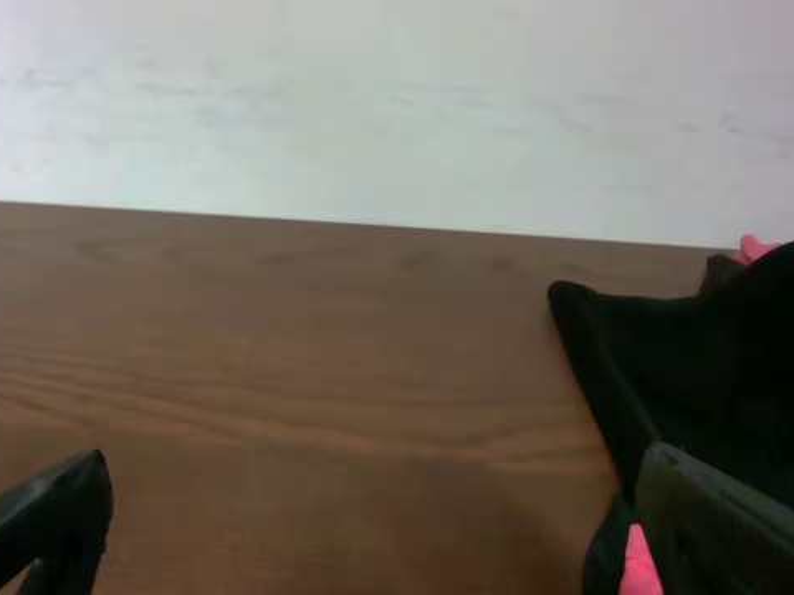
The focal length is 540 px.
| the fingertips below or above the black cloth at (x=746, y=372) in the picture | below |
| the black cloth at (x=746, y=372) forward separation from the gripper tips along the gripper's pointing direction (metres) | 0.25 |
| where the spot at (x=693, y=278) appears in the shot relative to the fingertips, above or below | above |
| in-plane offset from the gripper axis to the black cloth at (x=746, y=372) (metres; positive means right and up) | 0.26, -0.13 |
